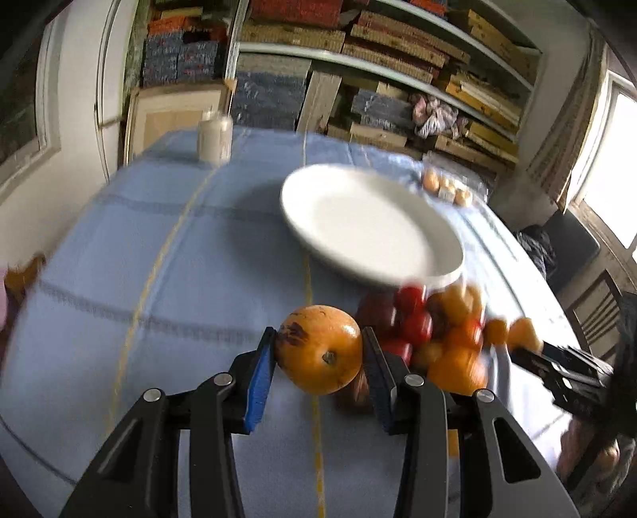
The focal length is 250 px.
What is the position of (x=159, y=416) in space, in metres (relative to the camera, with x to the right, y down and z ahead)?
(-0.048, 0.043, 0.051)

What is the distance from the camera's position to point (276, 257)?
25.8 centimetres

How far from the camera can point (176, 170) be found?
13.43 inches

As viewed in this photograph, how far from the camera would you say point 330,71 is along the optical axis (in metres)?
1.031

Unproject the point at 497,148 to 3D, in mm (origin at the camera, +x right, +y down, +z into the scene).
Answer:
(1170, -811, 1140)

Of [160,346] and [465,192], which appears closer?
[160,346]

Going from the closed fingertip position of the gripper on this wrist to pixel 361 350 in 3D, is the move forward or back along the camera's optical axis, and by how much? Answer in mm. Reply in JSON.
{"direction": "back", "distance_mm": 22}

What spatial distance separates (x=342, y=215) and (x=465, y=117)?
1.449m

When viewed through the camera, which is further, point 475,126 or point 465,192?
point 475,126

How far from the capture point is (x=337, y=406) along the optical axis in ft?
0.540

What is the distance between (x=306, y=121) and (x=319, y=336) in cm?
140.1

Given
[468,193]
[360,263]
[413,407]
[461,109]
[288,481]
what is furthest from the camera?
[461,109]

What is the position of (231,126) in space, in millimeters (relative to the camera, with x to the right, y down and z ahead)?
(-154, -250, 351)

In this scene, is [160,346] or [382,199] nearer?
[160,346]

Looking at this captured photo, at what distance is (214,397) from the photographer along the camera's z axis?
63mm

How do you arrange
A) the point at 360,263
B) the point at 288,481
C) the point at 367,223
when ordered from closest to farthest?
the point at 288,481, the point at 360,263, the point at 367,223

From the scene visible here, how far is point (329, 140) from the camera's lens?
0.599 metres

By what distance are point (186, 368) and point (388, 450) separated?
0.166 meters

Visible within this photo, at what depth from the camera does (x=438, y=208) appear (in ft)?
1.499

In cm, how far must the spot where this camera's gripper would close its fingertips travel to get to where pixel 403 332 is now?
8.8

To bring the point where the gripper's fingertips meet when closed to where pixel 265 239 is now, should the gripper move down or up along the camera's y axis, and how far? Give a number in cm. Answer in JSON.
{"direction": "up", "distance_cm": 7.1}

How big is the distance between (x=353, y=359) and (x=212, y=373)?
117 millimetres

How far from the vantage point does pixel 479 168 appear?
127.7 cm

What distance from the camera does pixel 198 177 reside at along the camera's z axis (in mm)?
342

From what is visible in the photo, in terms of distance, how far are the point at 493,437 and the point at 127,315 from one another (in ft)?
0.827

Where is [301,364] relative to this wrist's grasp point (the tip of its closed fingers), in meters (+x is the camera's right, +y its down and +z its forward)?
(-0.008, 0.005, -0.032)

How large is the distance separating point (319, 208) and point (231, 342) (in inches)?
8.41
